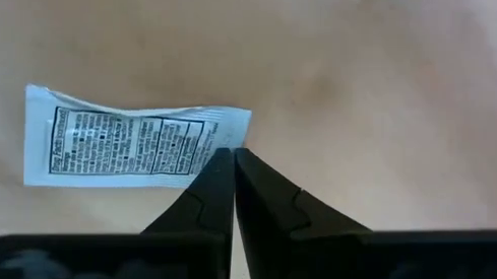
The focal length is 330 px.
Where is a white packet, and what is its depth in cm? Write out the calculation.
Location: (99, 146)
Edge pixels: (26, 134), (242, 143)
Size in the image = sqrt((242 - 26)^2 + (143 - 134)^2) = 216 px
Actual size ≈ 6.6 cm
Distance from the camera = focal length * actual size / size in the image = 330 * 6.6 / 216 = 10.1 cm
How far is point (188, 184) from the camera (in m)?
0.113
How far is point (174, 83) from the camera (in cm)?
9.6
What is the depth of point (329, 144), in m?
0.112
